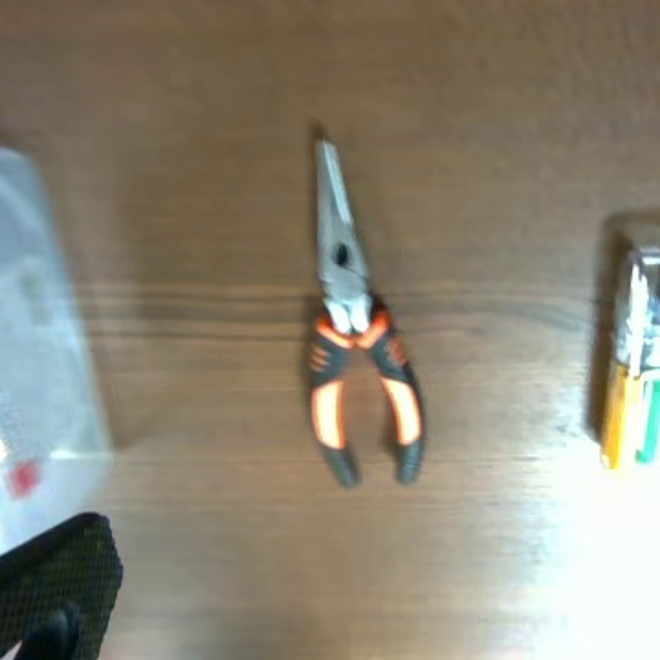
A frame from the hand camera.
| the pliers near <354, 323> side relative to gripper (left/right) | Left. |
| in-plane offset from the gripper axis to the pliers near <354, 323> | Left: 2.1 centimeters, down: 3.6 centimeters. |
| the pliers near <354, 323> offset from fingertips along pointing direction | 16.8 centimeters. |
